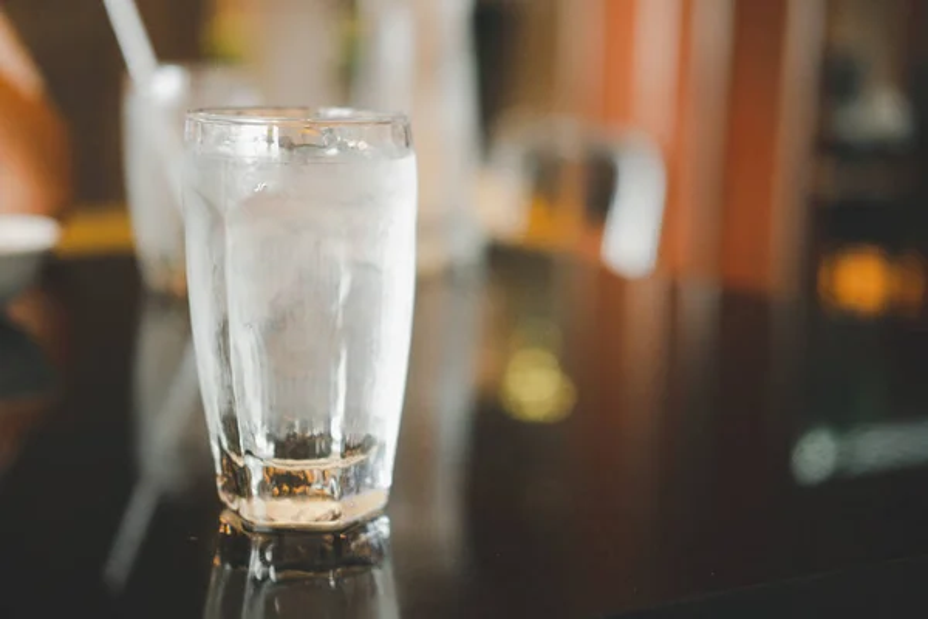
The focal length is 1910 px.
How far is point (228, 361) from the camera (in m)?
0.617
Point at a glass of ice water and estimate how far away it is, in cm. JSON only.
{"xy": [302, 304], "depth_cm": 60.5}
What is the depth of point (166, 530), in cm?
62.1
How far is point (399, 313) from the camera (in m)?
0.631
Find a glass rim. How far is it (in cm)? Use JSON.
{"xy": [294, 116], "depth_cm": 62.9}
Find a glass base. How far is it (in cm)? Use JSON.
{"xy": [300, 491], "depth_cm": 61.1}
